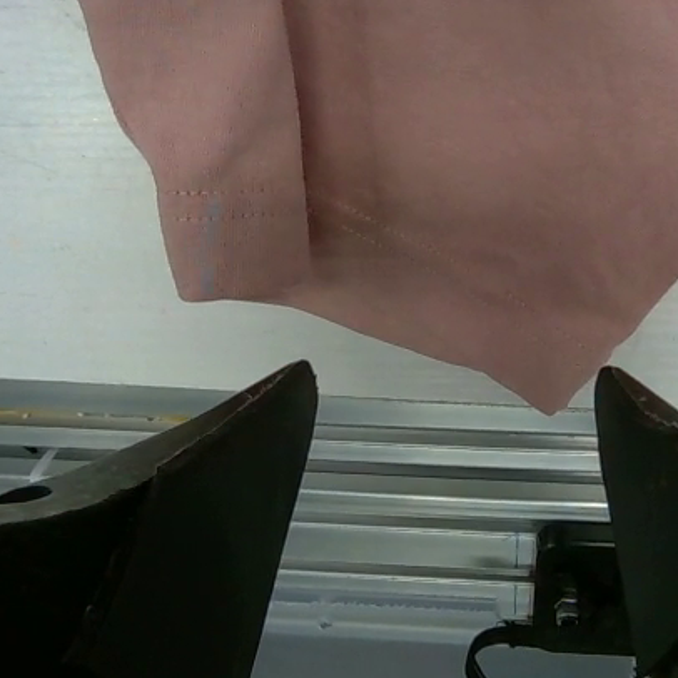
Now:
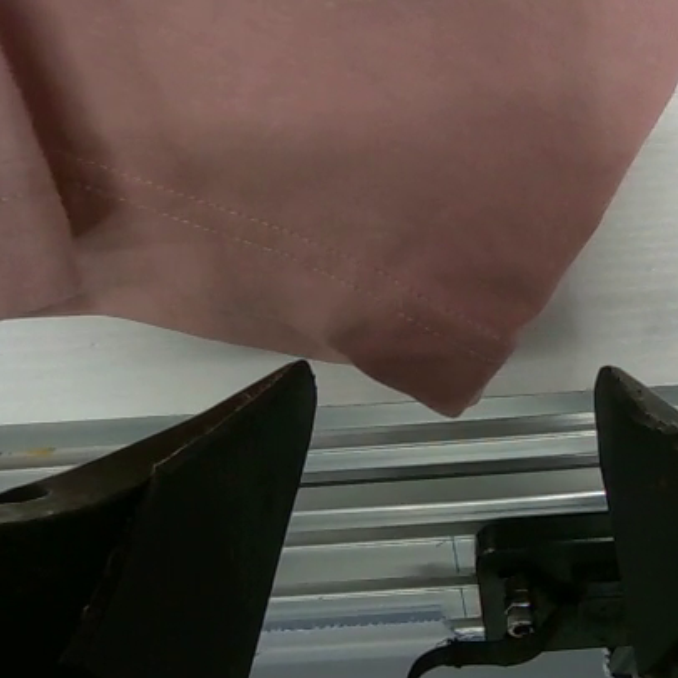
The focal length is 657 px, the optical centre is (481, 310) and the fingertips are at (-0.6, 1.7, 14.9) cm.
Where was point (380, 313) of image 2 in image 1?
[504, 325]
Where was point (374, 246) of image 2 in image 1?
[509, 274]
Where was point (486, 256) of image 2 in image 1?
[593, 288]
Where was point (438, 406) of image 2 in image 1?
[539, 405]
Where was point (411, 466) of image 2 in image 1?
[492, 468]
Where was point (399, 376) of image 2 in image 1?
[511, 378]
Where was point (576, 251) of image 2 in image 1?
[664, 290]
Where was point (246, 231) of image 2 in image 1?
[415, 254]
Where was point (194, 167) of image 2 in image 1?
[390, 204]
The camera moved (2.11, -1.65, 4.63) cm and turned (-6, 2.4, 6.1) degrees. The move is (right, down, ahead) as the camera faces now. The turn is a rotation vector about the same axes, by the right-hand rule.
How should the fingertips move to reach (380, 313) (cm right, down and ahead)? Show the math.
Same point in image 1: (504, 325)
Lens distortion: small
Corrected for the turn = (504, 325) rotated by (6, -2.4, -6.1) degrees = (474, 255)
Parallax in x = 474 - 380 = 94 px
Pixels from centre = 474 - 481 = -7 px
Depth = (focal length * move right - pixels from centre * move ahead) / parallax = (657 * 2.11 - (-7) * 4.63) / 94 = (1386.27 - (-32.41)) / 94 = 1418.68 / 94 = 15.1 cm
Right of the camera = (x - centre x) * depth / focal length = (380 - 481) * 15.1 / 657 = -2.3 cm
Down from the camera = (y - centre y) * depth / focal length = (313 - 310) * 15.1 / 657 = 0.1 cm
Offset = (right, down, depth) - fingertips = (-2.3, 0.1, 15.1) - (-0.6, 1.7, 14.9) = (-1.7, -1.6, 0.2) cm
Would closing now pinch that exact spot? maybe
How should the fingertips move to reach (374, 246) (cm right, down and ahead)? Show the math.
Same point in image 1: (509, 274)
Lens distortion: small
Corrected for the turn = (509, 274) rotated by (6, -2.4, -6.1) degrees = (474, 203)
Parallax in x = 474 - 374 = 100 px
Pixels from centre = 474 - 481 = -7 px
Depth = (focal length * move right - pixels from centre * move ahead) / parallax = (657 * 2.11 - (-7) * 4.63) / 100 = (1386.27 - (-32.41)) / 100 = 1418.68 / 100 = 14.2 cm
Right of the camera = (x - centre x) * depth / focal length = (374 - 481) * 14.2 / 657 = -2.3 cm
Down from the camera = (y - centre y) * depth / focal length = (246 - 310) * 14.2 / 657 = -1.4 cm
Offset = (right, down, depth) - fingertips = (-2.3, -1.4, 14.2) - (-0.6, 1.7, 14.9) = (-1.7, -3.1, -0.7) cm
Would closing now pinch that exact spot? no
